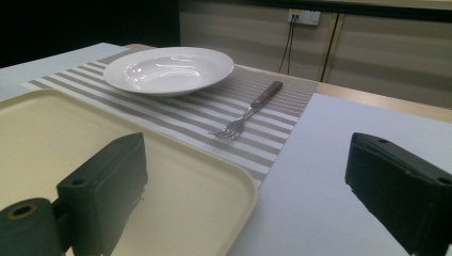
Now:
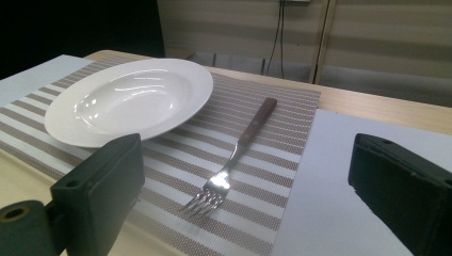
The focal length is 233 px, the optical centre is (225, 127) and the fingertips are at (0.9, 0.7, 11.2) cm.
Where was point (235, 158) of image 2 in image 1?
[248, 114]
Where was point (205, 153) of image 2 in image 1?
[224, 110]
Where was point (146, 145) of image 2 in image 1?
[178, 103]
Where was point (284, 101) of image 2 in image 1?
[288, 86]
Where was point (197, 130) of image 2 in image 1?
[218, 97]
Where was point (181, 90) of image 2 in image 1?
[207, 70]
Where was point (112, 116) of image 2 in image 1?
[151, 81]
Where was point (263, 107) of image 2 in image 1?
[272, 85]
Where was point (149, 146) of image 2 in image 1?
[180, 104]
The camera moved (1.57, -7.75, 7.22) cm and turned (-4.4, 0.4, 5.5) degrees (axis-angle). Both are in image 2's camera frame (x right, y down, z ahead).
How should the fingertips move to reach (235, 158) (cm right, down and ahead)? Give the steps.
Match in image 1: (248, 114)
Lens distortion: small
With the camera's turn undone = (248, 114) rotated by (4.4, -0.4, -5.5) degrees = (244, 94)
Shift in y = 94 − 158 = -64 px
Pixels from centre = 94 − 127 = -33 px
Depth = (focal length × move down − pixels from centre × move ahead) ÷ shift = (233 × (-7.75) − (-33) × 7.22) ÷ (-64) = (-1805.75 − (-238.26)) ÷ (-64) = -1567.49 ÷ (-64) = 24.5 cm
Right of the camera = (x − centre x) × depth ÷ focal length = (235 − 225) × 24.5 ÷ 233 = 1.1 cm
Down from the camera = (y − centre y) × depth ÷ focal length = (158 − 127) × 24.5 ÷ 233 = 3.3 cm
Offset = (right, down, depth) − fingertips = (1.1, 3.3, 24.5) − (0.9, 0.7, 11.2) = (0.2, 2.6, 13.3) cm
Would the fingertips close on that exact spot? no
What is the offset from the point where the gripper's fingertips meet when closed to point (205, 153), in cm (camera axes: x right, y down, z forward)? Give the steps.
Match in image 1: (224, 110)
Lens distortion: small
With the camera's turn undone = (224, 110) rotated by (4.4, -0.4, -5.5) degrees = (220, 92)
Shift in y = 92 − 153 = -61 px
Pixels from centre = 92 − 127 = -35 px
Depth = (focal length × move down − pixels from centre × move ahead) ÷ shift = (233 × (-7.75) − (-35) × 7.22) ÷ (-61) = (-1805.75 − (-252.7)) ÷ (-61) = -1553.05 ÷ (-61) = 25.5 cm
Right of the camera = (x − centre x) × depth ÷ focal length = (205 − 225) × 25.5 ÷ 233 = -2.2 cm
Down from the camera = (y − centre y) × depth ÷ focal length = (153 − 127) × 25.5 ÷ 233 = 2.8 cm
Offset = (right, down, depth) − fingertips = (-2.2, 2.8, 25.5) − (0.9, 0.7, 11.2) = (-3.1, 2.1, 14.3) cm
Would the fingertips close on that exact spot? no
